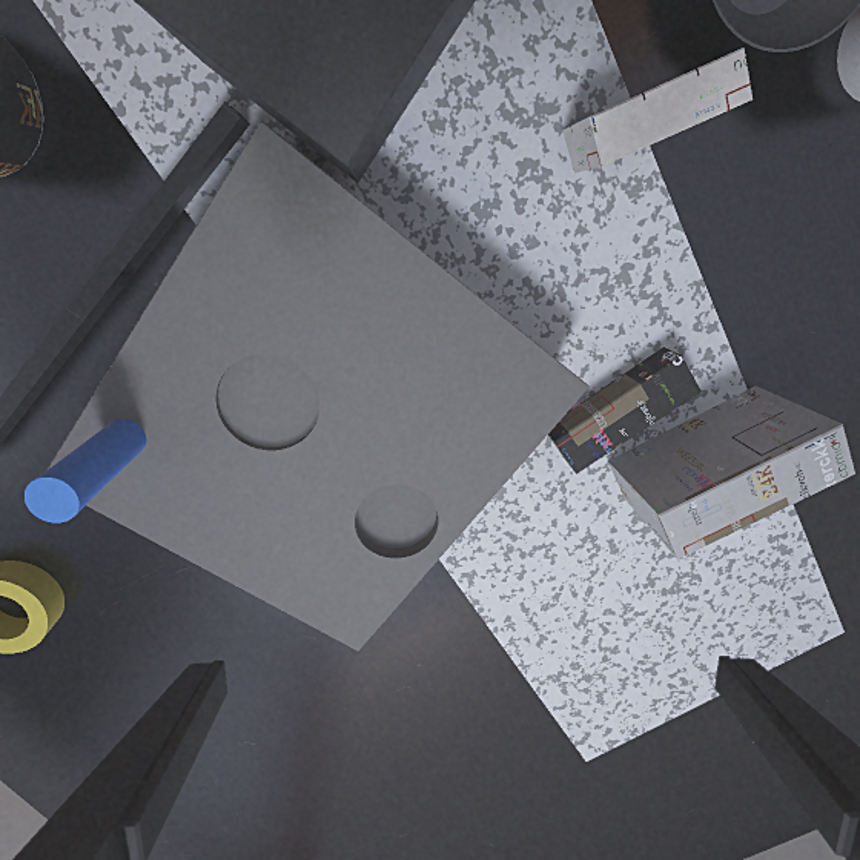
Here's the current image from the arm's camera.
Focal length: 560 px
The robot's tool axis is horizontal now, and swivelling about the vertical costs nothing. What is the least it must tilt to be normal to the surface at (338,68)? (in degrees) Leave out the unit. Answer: 90
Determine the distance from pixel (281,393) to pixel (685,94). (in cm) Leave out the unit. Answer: 22
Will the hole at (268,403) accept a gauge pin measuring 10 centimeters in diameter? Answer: No
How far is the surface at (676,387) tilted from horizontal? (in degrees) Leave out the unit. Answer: 0
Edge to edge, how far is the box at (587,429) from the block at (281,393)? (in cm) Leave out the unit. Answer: 2
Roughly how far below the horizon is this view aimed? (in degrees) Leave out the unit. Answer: 69
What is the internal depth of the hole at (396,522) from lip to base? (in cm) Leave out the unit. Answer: 1
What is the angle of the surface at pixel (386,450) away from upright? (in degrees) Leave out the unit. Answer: 90
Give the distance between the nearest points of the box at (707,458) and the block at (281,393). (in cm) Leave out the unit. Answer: 7
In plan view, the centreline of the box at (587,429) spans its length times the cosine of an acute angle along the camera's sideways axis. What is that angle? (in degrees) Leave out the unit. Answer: 36
